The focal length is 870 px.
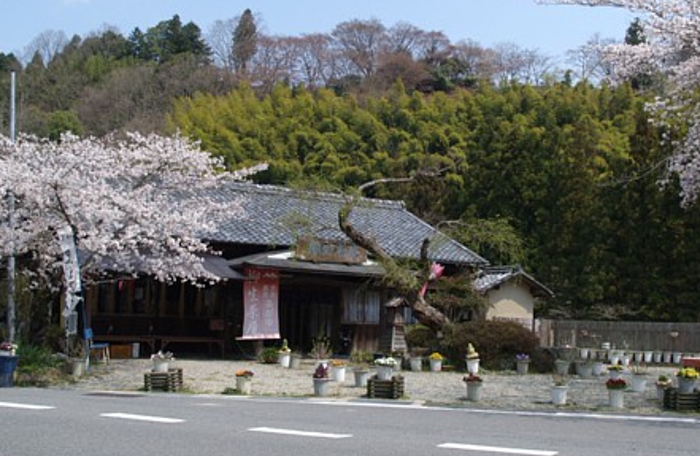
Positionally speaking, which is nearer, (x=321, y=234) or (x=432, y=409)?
(x=432, y=409)

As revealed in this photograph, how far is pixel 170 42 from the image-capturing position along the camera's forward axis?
6751cm

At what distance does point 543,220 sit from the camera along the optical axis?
3498 cm

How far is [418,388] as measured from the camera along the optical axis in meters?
16.1

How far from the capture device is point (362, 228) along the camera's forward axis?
92.7 ft

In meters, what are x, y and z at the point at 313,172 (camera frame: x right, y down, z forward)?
(-1.70, -2.60, 41.25)

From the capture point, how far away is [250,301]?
75.8 feet

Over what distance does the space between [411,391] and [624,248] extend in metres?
19.5

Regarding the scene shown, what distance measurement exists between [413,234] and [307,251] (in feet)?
21.4

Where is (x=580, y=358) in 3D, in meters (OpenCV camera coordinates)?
(6.26, 3.54, 23.48)

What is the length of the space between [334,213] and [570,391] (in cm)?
1406

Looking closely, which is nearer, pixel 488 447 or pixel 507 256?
pixel 488 447

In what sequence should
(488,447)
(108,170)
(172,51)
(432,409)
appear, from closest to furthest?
1. (488,447)
2. (432,409)
3. (108,170)
4. (172,51)

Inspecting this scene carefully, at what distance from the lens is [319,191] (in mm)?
23556

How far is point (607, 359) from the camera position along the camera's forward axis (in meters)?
24.8

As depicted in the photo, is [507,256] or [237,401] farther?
[507,256]

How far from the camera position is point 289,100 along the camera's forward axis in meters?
47.4

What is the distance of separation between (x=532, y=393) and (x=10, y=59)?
61.6m

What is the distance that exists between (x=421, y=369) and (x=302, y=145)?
25.5 metres

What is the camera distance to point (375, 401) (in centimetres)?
1433

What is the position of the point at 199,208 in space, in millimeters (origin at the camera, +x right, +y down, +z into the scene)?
(-3622, -455, 21261)

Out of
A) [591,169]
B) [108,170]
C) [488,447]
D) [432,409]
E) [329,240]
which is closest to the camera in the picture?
[488,447]

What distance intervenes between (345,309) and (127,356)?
6.09 m
